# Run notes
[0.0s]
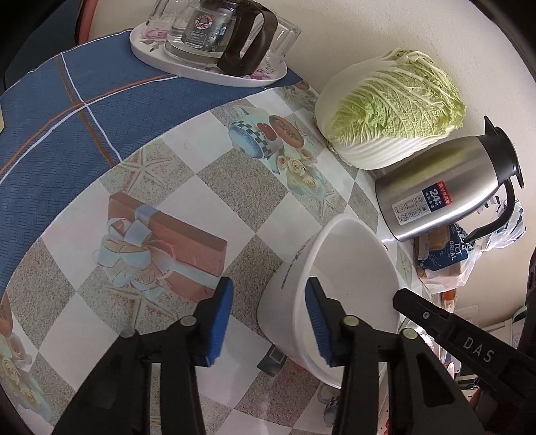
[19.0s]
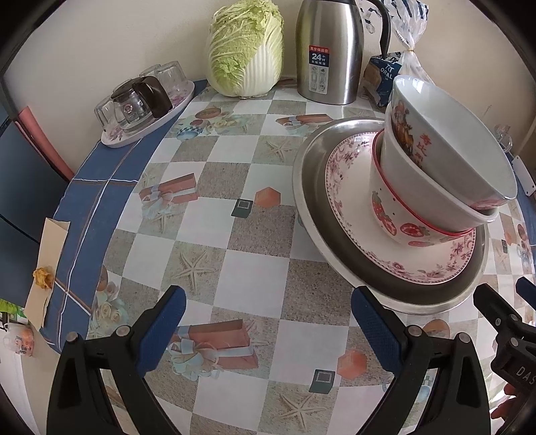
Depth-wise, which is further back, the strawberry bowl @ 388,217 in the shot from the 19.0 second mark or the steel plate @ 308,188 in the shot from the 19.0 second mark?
The steel plate.
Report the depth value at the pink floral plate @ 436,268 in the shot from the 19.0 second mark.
137 millimetres.
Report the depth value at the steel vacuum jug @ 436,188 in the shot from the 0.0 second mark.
212 millimetres.
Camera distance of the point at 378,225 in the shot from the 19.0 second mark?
176 millimetres.
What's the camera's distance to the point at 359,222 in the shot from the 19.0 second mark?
177 millimetres.
